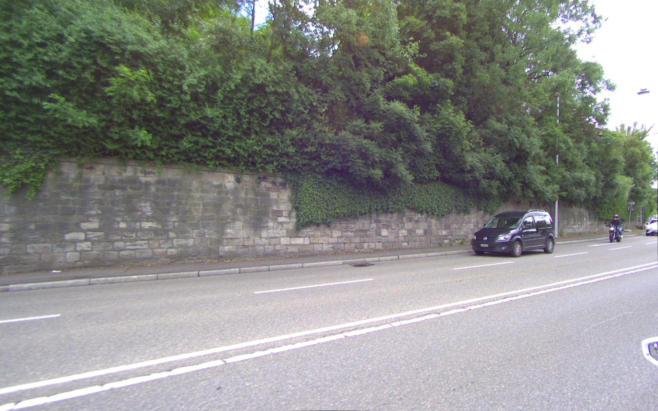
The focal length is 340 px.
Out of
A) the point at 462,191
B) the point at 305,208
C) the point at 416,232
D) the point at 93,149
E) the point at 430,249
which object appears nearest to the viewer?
the point at 93,149

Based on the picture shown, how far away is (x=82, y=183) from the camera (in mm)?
9262

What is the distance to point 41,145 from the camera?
28.7 feet

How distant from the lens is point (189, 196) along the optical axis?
10582 millimetres

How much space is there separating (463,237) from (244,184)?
11.6 meters

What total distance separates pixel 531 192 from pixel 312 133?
15.6 meters

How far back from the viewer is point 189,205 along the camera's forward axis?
10.6 metres

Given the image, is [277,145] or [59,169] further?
[277,145]

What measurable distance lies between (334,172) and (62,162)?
8.39m

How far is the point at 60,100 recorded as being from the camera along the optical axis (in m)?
8.62

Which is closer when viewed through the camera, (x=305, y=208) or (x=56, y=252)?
(x=56, y=252)

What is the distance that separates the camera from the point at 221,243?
10.9 meters

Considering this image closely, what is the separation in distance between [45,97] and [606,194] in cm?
3477

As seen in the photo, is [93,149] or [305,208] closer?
[93,149]

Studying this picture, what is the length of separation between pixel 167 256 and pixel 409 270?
7130mm

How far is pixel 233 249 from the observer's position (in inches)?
439

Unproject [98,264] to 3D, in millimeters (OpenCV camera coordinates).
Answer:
(-6386, 1475, 9235)

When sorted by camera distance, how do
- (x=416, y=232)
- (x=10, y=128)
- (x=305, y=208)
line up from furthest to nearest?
(x=416, y=232) → (x=305, y=208) → (x=10, y=128)

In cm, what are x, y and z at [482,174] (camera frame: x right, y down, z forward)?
(787, -166, 1756)

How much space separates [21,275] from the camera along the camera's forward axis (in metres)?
7.80

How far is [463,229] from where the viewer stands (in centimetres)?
1755

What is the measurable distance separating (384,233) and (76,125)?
1106 cm

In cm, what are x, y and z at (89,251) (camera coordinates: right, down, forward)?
(-660, 114, 921)
